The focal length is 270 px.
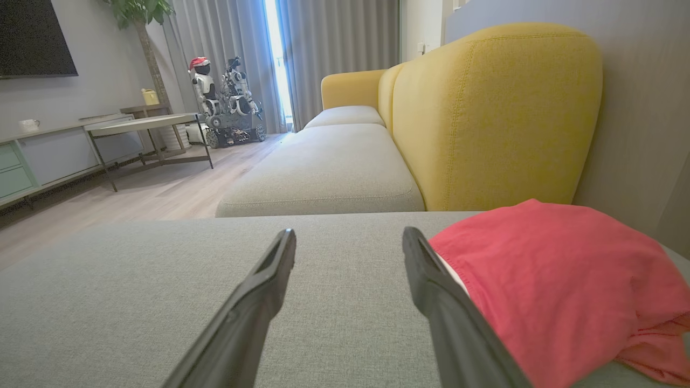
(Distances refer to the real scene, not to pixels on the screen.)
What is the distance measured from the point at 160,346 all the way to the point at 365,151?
0.822 meters

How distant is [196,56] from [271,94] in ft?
3.384

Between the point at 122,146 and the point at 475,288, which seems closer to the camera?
the point at 475,288

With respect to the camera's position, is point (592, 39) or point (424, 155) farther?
point (424, 155)

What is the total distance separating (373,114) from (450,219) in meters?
1.846

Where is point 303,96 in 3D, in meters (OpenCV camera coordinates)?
(-0.577, -1.624, 3.610)

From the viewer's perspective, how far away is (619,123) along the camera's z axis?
18.37 inches

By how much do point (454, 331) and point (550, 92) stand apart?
0.599m

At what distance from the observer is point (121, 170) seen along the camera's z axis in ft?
8.334

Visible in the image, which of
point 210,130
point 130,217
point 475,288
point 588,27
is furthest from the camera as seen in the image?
point 210,130

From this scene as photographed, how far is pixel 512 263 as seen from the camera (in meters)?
0.229

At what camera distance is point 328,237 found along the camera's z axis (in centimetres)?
40.1

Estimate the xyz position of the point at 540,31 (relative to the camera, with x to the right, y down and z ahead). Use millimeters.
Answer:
(355, -336, 466)

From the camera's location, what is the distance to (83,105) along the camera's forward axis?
7.166 ft

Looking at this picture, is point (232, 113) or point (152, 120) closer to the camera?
point (152, 120)

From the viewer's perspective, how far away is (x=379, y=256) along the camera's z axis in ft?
1.128

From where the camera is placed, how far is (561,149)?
52.0cm

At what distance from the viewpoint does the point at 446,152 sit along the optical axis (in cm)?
57.8

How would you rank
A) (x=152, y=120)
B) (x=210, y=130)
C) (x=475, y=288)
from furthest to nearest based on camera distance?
(x=210, y=130)
(x=152, y=120)
(x=475, y=288)

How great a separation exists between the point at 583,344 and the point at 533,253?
7.5 cm

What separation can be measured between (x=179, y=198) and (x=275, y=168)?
1.249 m

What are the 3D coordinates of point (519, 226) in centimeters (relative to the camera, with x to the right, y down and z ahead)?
(17.0, 1.1, 25.7)

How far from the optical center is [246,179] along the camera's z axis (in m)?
0.790
